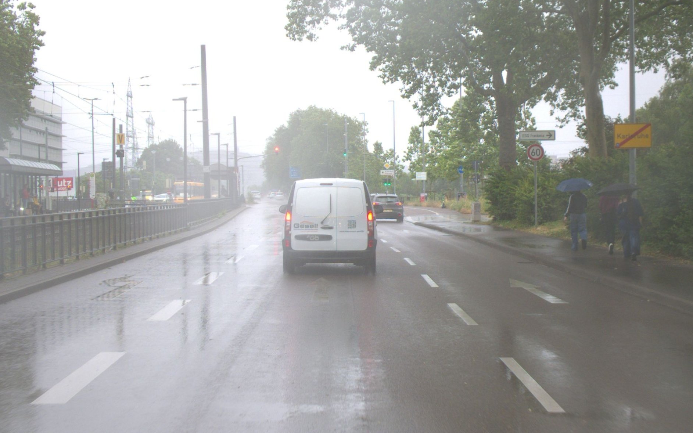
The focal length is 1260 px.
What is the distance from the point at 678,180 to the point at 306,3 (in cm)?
2793

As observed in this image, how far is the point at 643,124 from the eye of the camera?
30283 millimetres

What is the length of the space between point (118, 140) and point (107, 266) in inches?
854

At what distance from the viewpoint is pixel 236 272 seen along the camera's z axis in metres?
21.3

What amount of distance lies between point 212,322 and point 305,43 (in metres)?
40.8

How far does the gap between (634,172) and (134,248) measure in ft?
44.9

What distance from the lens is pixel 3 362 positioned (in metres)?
9.53

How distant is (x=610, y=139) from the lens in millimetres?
35812

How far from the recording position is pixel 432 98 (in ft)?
194

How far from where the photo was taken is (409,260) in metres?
26.4

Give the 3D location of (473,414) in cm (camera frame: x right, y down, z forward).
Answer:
(75, 117, 746)

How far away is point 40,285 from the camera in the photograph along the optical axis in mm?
17776

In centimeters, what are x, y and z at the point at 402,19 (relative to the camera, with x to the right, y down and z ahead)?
(217, -755, 4860)

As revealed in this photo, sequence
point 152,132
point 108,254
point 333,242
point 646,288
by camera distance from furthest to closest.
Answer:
1. point 152,132
2. point 108,254
3. point 333,242
4. point 646,288

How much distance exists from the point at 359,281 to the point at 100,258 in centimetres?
495

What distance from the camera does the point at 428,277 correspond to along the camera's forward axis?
2125cm

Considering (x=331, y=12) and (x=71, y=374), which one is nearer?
(x=71, y=374)

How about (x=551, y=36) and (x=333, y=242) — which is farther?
(x=551, y=36)

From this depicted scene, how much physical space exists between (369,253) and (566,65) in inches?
895

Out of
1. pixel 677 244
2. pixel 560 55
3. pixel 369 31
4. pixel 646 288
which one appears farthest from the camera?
pixel 369 31

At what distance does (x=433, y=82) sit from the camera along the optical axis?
5843 cm

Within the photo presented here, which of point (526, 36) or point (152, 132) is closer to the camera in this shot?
point (526, 36)

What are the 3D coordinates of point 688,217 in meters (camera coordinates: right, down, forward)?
(6.74, 0.02, 24.79)
